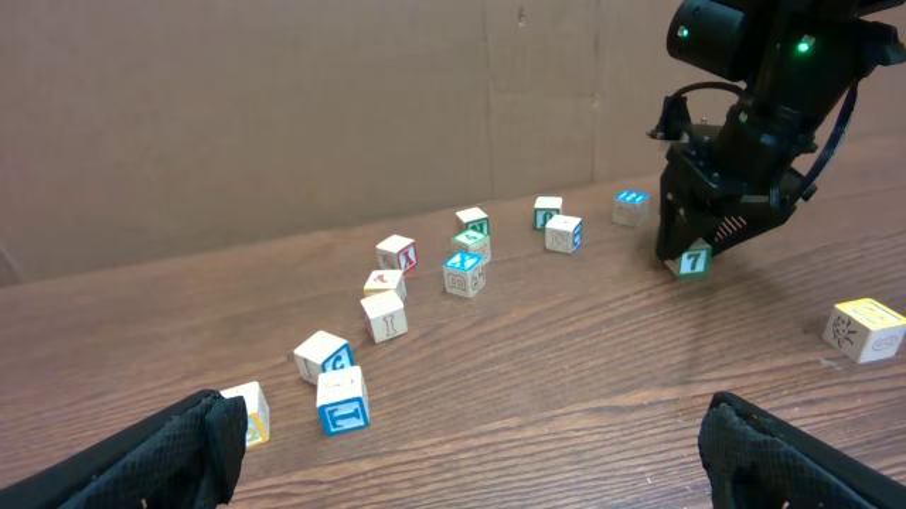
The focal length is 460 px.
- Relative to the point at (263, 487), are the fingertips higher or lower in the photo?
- In the photo, the fingertips appear higher than the point at (263, 487).
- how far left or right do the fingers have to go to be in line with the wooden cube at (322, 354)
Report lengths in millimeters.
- 98 mm to the left, approximately.
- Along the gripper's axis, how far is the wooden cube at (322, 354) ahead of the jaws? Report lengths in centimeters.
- 20.2 cm more.
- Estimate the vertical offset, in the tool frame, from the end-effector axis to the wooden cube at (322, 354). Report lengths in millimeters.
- In the gripper's own frame, the vertical correction needed to align with the wooden cube at (322, 354) is 143 mm down.
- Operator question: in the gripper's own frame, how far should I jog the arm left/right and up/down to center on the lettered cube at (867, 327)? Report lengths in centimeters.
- You'd move 27.8 cm to the right and 10.6 cm down.
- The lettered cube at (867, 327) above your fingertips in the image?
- Yes.
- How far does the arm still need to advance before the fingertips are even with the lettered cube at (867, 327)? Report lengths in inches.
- Looks like 7.2 in.
